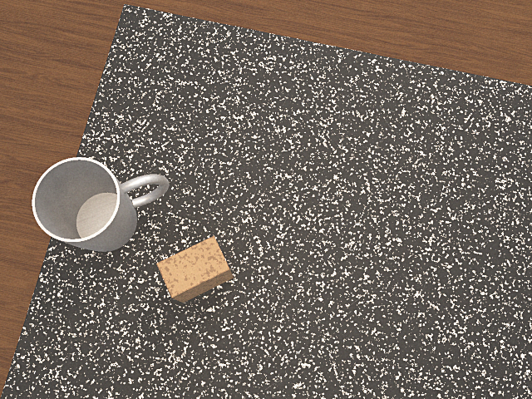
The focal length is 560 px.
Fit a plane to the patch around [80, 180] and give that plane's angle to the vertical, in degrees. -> 4
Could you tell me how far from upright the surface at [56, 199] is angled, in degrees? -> 3
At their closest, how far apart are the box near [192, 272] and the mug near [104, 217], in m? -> 0.052
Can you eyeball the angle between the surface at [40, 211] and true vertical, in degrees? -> 1
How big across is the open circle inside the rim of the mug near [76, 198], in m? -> 0.076
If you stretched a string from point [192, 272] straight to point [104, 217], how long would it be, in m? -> 0.150
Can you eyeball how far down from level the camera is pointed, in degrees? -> 76
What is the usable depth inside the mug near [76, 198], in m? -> 0.101
